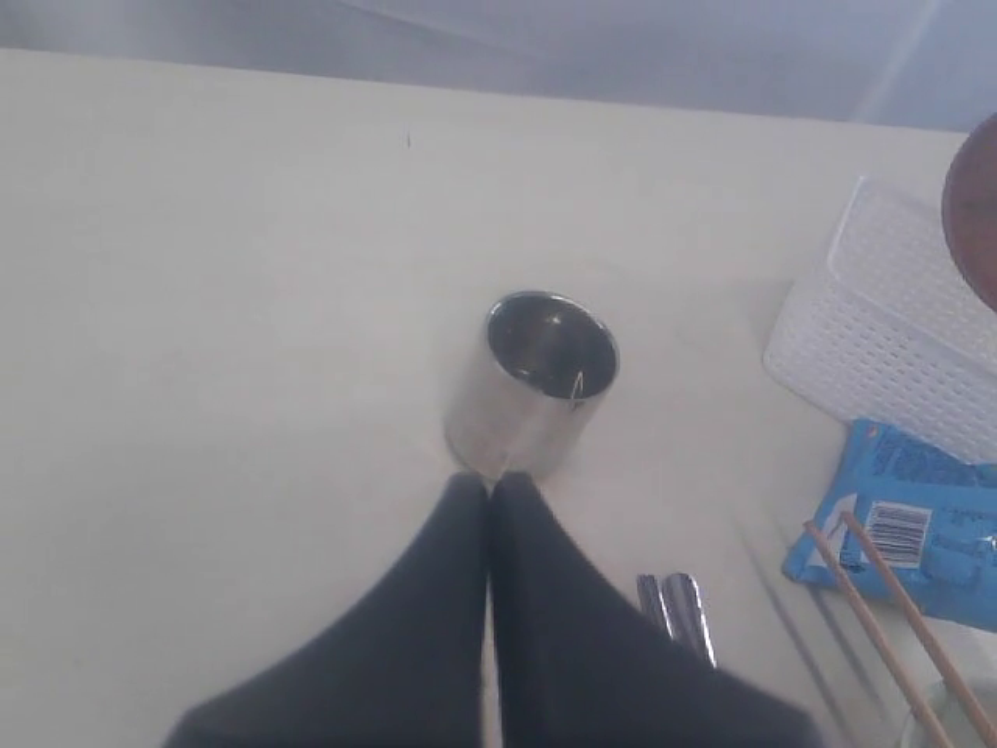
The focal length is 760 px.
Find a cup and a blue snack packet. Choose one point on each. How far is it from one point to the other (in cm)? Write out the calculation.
Cup: pixel (546, 362), depth: about 38.2 cm
Blue snack packet: pixel (926, 505), depth: about 37.9 cm
Gap in the image plane: about 19.8 cm
Depth gap = 38.2 - 37.9 = 0.3 cm
Distance = sqrt(gap in the image plane^2 + depth gap^2) = sqrt(19.8^2 + 0.3^2) = 19.8 cm
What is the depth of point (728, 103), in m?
1.036
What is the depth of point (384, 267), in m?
0.495
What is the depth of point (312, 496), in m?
0.368
